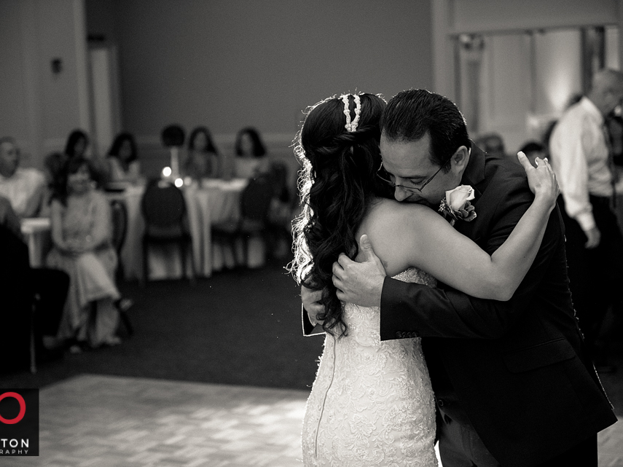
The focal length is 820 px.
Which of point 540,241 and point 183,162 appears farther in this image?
point 183,162

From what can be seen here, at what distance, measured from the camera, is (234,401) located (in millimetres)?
4437

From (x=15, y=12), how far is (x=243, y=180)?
3607 millimetres

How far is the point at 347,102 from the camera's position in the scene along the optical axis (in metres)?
1.75

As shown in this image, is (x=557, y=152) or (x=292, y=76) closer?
(x=557, y=152)

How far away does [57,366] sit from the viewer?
535cm

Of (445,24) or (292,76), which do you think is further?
(292,76)

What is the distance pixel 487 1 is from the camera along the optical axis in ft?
29.1

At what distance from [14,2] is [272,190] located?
4.32 meters

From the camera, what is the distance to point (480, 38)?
12.7 m

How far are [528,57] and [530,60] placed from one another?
0.17 ft

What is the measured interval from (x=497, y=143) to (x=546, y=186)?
6512mm

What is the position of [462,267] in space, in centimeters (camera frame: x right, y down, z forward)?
(30, 7, 164)

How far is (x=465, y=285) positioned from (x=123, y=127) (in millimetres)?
11482

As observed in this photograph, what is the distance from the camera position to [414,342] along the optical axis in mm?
1831

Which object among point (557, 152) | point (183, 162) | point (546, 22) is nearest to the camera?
point (557, 152)

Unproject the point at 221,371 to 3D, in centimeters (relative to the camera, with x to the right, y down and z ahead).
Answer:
(-55, 86, 506)

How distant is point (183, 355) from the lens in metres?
5.48

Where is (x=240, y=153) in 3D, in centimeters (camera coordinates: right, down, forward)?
(-90, -100, 1026)

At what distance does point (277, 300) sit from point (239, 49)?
5.59 meters

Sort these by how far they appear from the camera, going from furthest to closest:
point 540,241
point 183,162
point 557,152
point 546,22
1. point 183,162
2. point 546,22
3. point 557,152
4. point 540,241

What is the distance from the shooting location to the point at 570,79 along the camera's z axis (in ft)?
41.7

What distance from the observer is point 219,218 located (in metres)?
9.00
